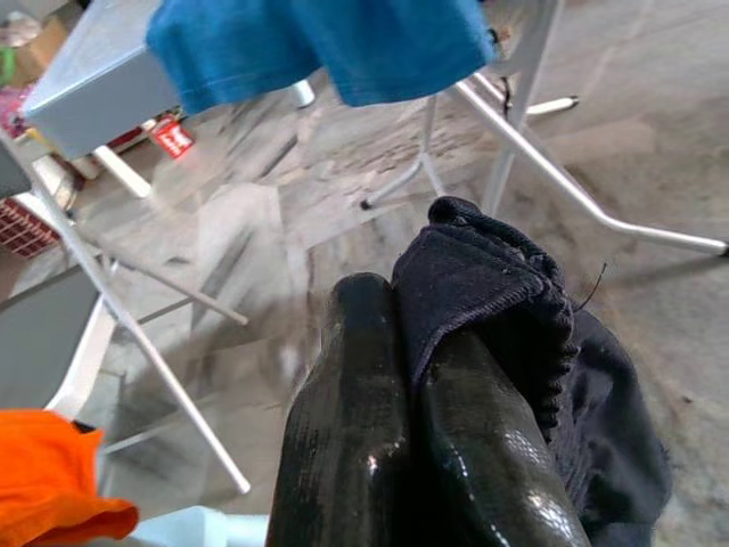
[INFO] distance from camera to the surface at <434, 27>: 11.0 inches.
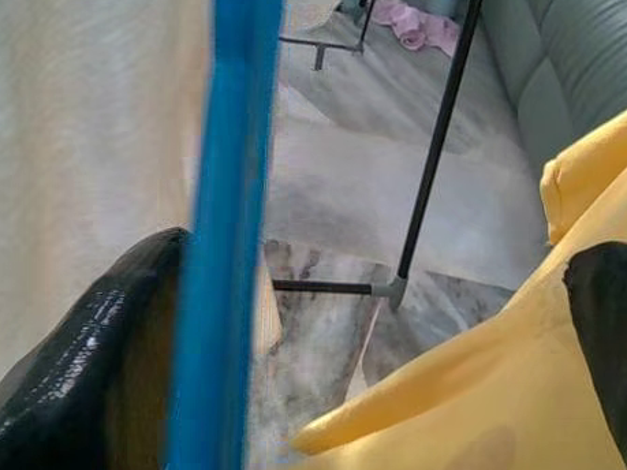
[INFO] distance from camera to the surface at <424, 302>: 38.4 inches.
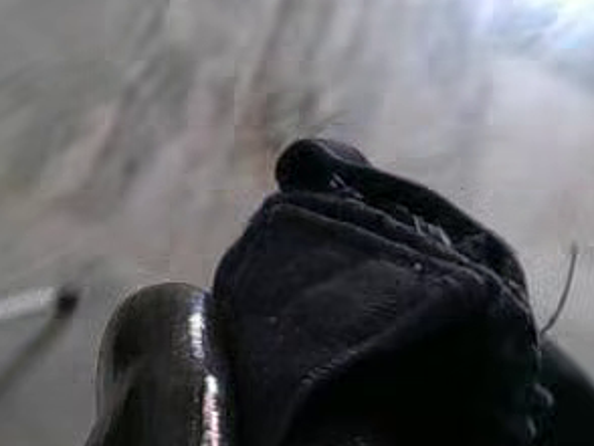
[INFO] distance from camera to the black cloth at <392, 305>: 2.8 inches.
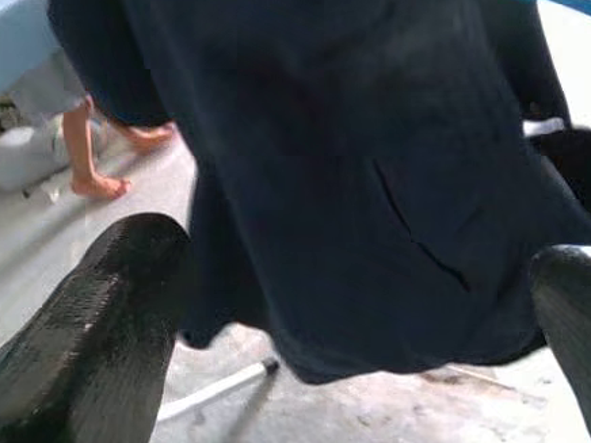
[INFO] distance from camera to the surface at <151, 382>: 3.3 inches.
